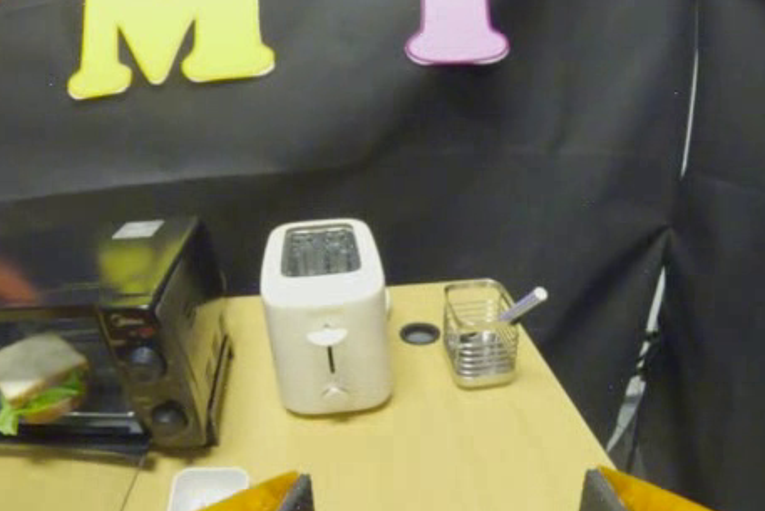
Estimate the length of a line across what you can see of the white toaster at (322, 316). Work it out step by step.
True span ≈ 12.3 cm
Opposite edges: (267, 326), (389, 306)
Span in pixels = √((389 - 267)² + (326 - 306)²) = 124 px
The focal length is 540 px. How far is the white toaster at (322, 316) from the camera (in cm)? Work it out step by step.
Distance = focal length · true span / span in pixels = 540 · 12.3 / 124 = 53.6 cm
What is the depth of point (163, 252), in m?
0.501
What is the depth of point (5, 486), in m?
0.395
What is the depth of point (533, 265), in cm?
93.2
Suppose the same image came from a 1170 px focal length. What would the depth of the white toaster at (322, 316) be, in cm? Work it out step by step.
Distance = focal length · true span / span in pixels = 1170 · 12.3 / 124 = 116.1 cm
